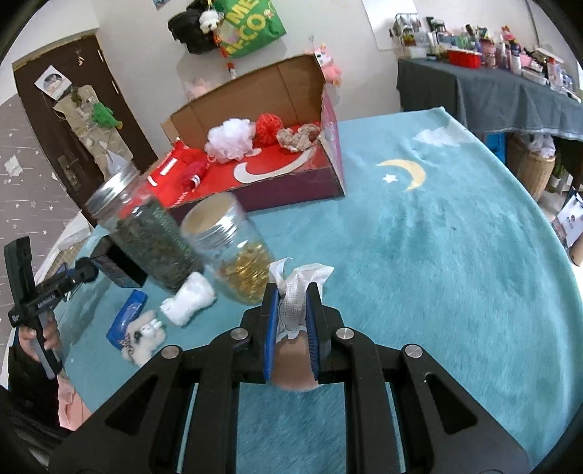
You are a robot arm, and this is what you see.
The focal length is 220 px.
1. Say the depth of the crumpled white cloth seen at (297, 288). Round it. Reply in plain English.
Somewhere near 12 cm.
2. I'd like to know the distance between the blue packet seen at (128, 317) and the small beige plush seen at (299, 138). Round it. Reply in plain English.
It comes to 34 cm.
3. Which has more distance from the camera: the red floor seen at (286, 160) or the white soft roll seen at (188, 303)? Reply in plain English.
The red floor is more distant.
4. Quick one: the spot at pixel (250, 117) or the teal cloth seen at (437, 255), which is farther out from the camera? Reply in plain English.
The spot at pixel (250, 117) is further away.
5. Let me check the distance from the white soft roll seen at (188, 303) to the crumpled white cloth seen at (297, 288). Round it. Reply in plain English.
~10 cm
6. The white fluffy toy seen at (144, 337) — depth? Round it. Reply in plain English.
It's roughly 16 cm from the lens.
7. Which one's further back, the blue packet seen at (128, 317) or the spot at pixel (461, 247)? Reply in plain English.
That would be the blue packet seen at (128, 317).
